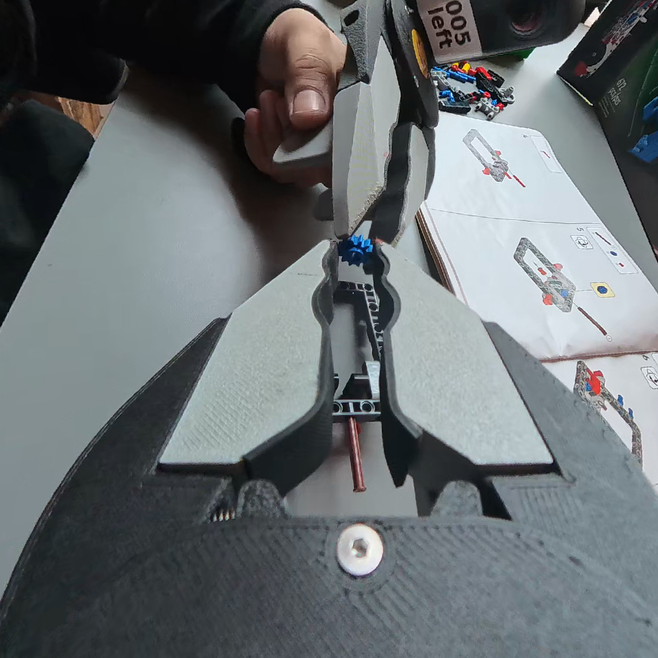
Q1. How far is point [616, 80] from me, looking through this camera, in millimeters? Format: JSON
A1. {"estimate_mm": 422}

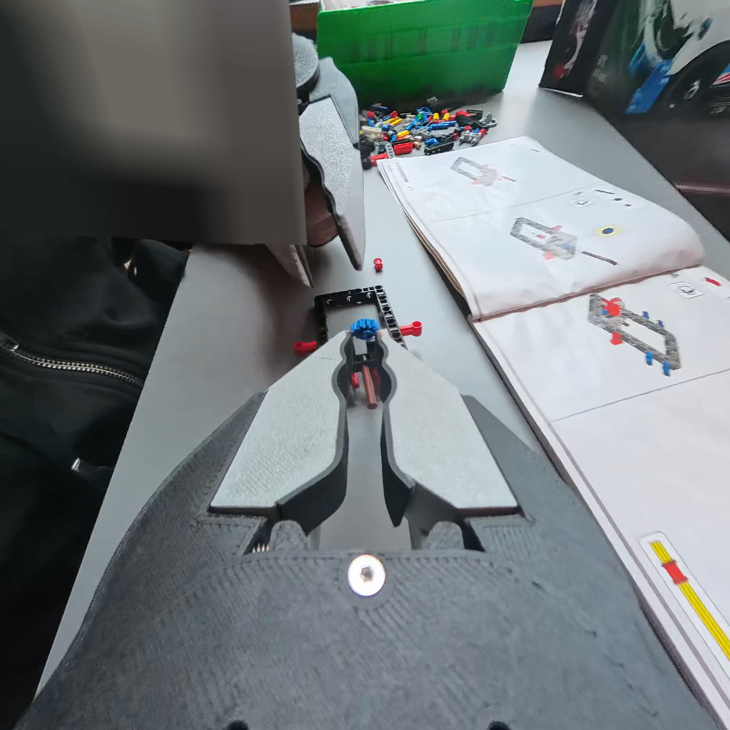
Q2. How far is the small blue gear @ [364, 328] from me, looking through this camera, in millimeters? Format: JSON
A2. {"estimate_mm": 145}

